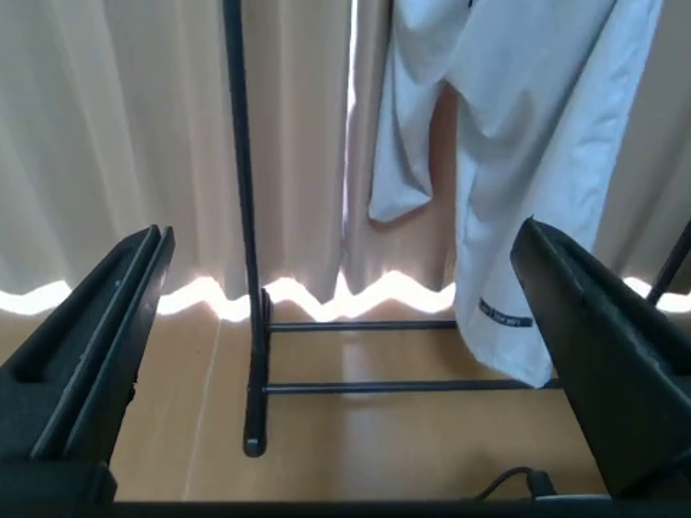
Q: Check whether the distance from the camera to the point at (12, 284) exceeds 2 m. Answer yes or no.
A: no
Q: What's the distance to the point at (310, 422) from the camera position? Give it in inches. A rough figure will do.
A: 34 in
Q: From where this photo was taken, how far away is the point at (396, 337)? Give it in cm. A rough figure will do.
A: 103 cm
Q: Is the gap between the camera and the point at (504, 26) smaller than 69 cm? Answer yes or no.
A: yes
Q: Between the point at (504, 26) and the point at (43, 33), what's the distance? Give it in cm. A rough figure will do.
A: 69 cm
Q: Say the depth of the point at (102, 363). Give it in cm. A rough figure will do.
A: 13 cm
